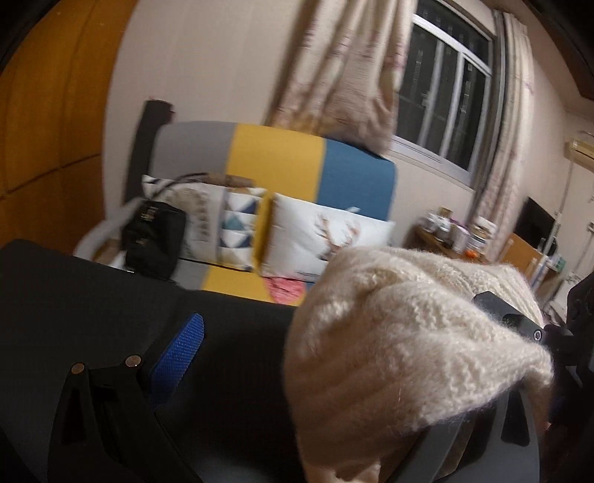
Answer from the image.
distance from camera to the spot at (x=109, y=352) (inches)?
Roughly 11.6 in

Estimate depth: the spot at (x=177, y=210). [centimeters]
Roughly 74.9 cm

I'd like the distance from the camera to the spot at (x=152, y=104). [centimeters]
Roughly 81.7 cm

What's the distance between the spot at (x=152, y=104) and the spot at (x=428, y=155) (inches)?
Roughly 63.3 in

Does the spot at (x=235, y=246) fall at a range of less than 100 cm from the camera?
Yes

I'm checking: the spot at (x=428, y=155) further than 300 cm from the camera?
No

